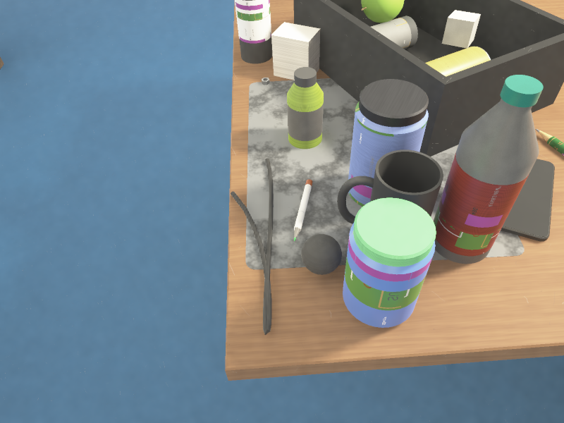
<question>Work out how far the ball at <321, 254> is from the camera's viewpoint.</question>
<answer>Approx. 478mm.</answer>
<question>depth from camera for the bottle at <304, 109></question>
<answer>Approx. 607mm.</answer>
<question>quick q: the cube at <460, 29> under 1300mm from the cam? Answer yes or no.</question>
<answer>Yes.</answer>
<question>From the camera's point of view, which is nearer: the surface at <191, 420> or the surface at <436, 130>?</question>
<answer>The surface at <436, 130>.</answer>
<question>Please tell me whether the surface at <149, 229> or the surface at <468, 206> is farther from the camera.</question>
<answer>The surface at <149, 229>.</answer>
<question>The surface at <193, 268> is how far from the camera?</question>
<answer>Approx. 1317mm.</answer>
